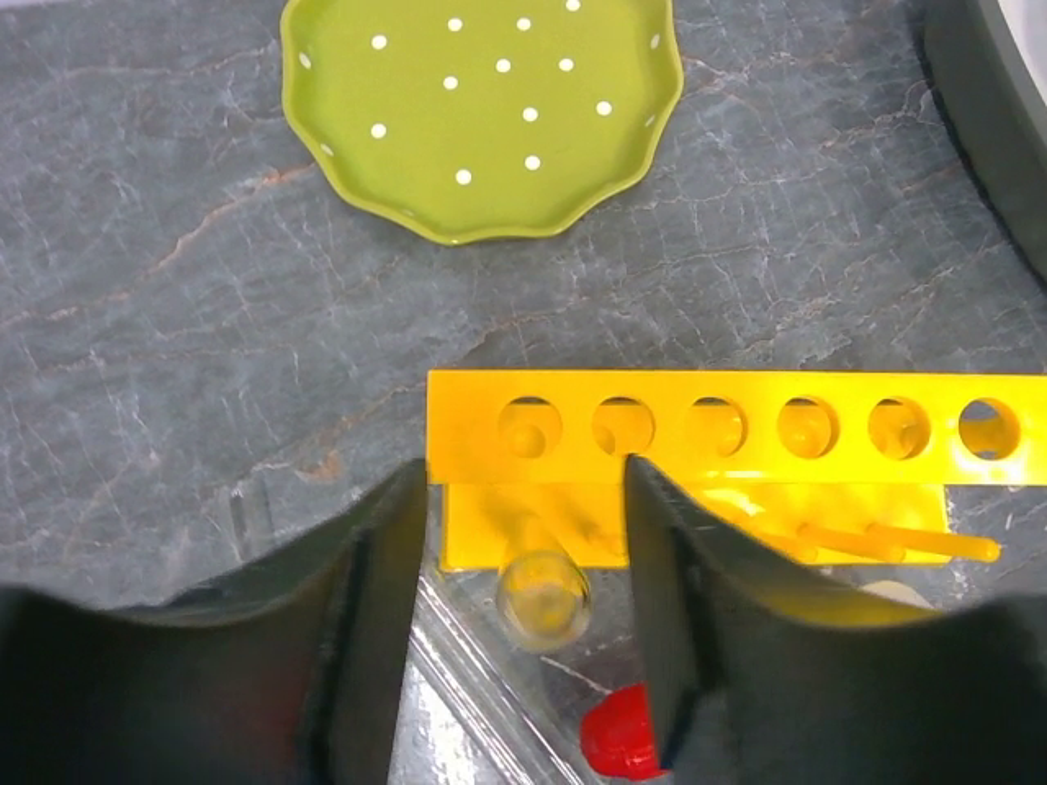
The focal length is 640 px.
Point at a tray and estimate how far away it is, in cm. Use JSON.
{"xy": [467, 121], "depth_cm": 31.9}
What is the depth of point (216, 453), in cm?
30.2
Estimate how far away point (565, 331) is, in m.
0.314
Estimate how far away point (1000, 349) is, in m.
0.319
